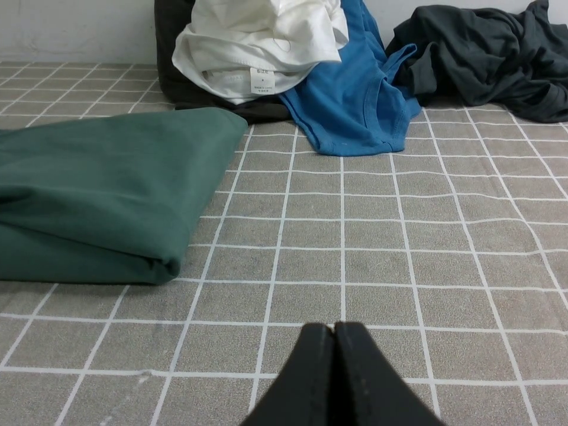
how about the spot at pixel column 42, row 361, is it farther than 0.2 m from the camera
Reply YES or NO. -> YES
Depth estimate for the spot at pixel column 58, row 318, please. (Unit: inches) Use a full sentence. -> The spot at pixel column 58, row 318 has a depth from the camera of 13.7 in.
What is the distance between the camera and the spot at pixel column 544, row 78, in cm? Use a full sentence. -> The z-distance from the camera to the spot at pixel column 544, row 78 is 60.7 cm.
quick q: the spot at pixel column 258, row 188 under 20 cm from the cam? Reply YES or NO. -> NO
